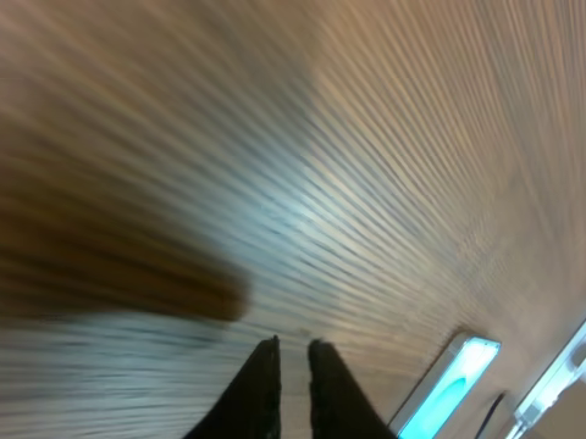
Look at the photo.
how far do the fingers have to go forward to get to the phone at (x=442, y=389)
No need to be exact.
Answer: 0.09 meters
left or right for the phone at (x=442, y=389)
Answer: Right
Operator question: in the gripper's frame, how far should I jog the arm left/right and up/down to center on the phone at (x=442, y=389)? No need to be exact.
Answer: Right: 0.08 meters; down: 0.11 meters
